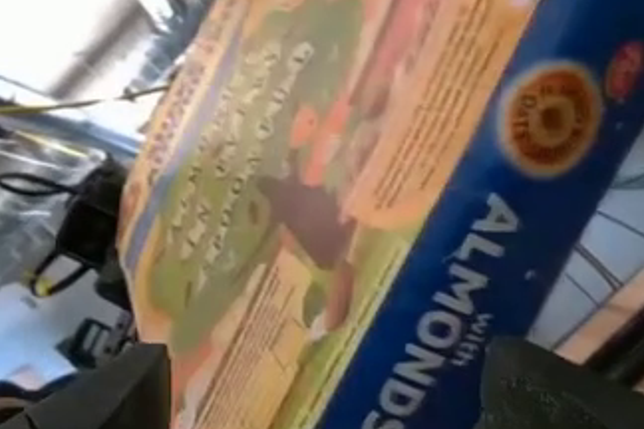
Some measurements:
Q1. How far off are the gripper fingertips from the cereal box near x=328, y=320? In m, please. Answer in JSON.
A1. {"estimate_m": 0.028}

